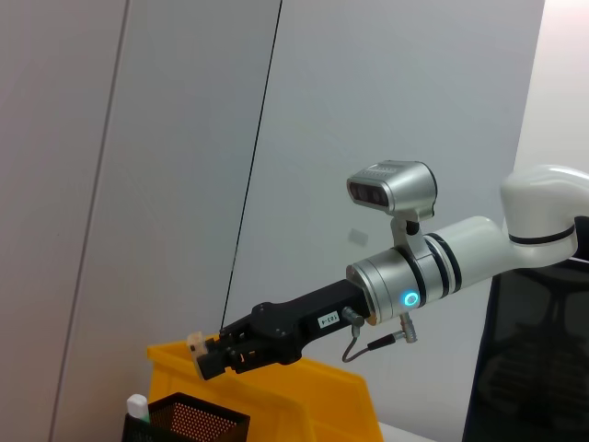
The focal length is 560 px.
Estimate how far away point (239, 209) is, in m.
0.906
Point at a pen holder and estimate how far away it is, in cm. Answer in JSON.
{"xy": [180, 418], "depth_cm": 47.4}
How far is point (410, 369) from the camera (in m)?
0.841
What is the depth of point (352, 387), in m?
0.589
